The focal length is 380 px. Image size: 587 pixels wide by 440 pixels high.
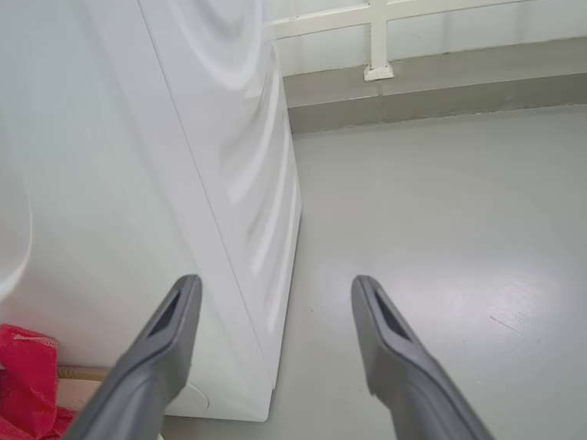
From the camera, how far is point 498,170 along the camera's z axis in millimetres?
732

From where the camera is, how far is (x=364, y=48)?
98.1 centimetres

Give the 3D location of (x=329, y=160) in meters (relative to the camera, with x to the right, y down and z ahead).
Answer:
(0.076, -0.131, 0.848)

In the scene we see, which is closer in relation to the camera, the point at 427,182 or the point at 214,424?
the point at 214,424

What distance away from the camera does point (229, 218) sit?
1.024 feet

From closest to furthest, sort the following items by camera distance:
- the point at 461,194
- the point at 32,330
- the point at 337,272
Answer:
the point at 32,330, the point at 337,272, the point at 461,194

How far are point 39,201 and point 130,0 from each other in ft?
0.428

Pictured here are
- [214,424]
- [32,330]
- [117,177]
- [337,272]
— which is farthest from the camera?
[337,272]

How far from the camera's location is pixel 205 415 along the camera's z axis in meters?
0.397

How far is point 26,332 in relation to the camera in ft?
1.058

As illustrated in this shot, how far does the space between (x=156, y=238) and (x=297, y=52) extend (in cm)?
89.4

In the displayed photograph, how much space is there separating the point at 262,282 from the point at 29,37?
0.297 metres

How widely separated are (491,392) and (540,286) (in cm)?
17.7

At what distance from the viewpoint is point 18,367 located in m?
0.312

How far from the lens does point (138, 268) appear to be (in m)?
0.254

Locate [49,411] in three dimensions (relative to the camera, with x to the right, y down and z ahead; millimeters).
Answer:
(-214, 168, 313)

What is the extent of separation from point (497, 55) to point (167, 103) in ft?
3.323

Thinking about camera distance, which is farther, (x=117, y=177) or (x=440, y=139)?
(x=440, y=139)

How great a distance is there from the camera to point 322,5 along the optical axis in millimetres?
940

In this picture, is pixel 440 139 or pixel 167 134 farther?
pixel 440 139

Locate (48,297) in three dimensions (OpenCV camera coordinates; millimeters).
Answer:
(-196, 62, 289)

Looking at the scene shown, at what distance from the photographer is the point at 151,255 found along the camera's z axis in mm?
244

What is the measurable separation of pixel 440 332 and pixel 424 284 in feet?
0.264
